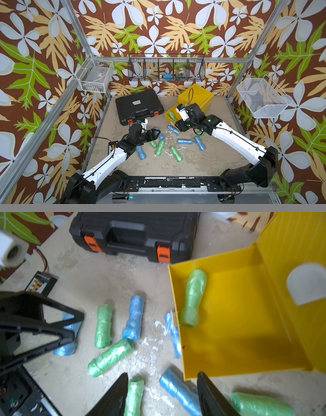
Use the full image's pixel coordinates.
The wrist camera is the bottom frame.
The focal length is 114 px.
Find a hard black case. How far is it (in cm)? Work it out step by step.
Position in the image: (133, 230)
Edge pixels: (72, 237), (194, 237)
Apparent size = 194 − 72 = 122 px
Actual size ≈ 35.6 cm
Depth = focal length × actual size / apparent size = 114 × 35.6 / 122 = 33.3 cm
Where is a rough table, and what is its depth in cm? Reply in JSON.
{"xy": [105, 273], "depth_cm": 37.5}
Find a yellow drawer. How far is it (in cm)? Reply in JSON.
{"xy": [238, 335], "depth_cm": 22.4}
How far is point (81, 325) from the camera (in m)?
0.34
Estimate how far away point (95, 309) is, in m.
0.35
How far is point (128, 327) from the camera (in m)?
0.29
